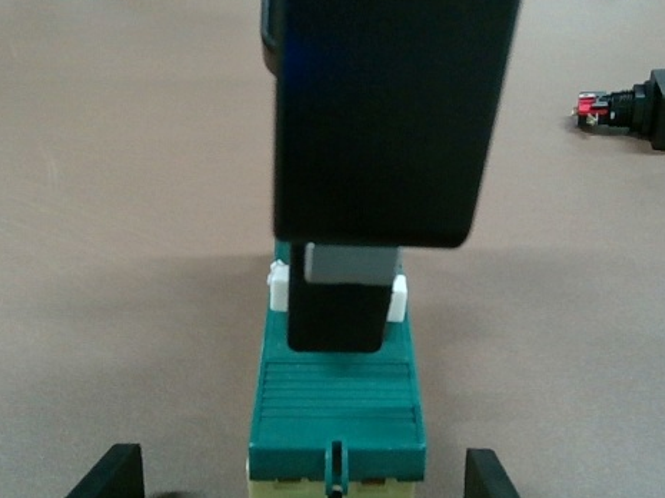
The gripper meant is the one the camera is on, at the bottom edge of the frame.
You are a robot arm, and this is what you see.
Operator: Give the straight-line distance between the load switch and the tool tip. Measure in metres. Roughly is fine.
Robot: 0.04
